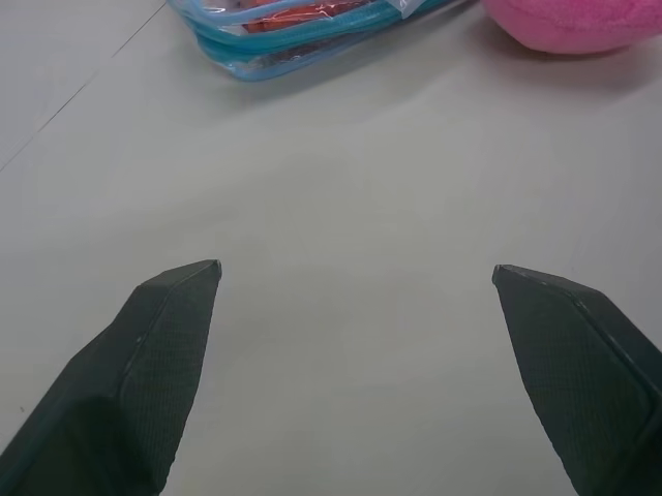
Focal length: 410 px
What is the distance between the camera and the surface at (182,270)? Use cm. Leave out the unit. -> 9.2
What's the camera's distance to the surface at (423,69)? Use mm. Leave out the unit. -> 233
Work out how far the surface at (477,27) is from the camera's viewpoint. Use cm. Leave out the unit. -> 23.8
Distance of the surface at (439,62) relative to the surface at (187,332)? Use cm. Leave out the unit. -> 21.8
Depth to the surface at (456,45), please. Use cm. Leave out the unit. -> 23.5
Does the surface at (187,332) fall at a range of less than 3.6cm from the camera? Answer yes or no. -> No
